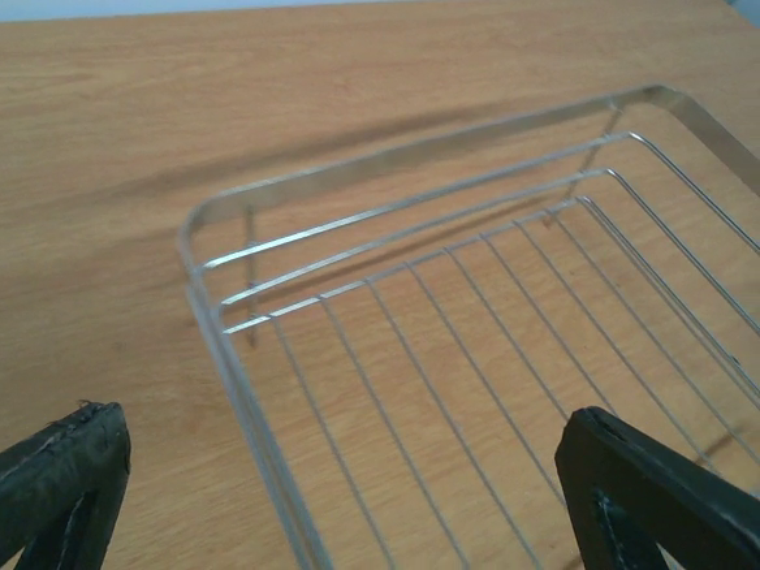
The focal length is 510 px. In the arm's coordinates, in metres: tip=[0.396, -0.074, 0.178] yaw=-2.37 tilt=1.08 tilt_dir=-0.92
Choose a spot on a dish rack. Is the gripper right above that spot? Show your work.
Dish rack: pixel (411, 309)
Spot straight below the gripper: (262, 534)
Gap right in the picture ≈ 0.080 m
Gap up in the picture ≈ 0.126 m
Picture right, in the arm's axes = (cos(yaw), sin(yaw)) = (cos(-2.37), sin(-2.37)) = (-0.717, -0.697)
Picture up, in the arm's axes = (-sin(yaw), cos(yaw)) = (0.697, -0.717)
Move = gap right · picture right + gap up · picture up = 0.080 · (-0.717, -0.697) + 0.126 · (0.697, -0.717) = (0.030, -0.146) m
Target = tip + move = (0.396, -0.074) + (0.030, -0.146) = (0.426, -0.220) m
Length of the move = √(0.030² + (-0.146)²) = 0.149 m
Lined up (within 0.02 m)? 0.149 ≥ 0.02, so no
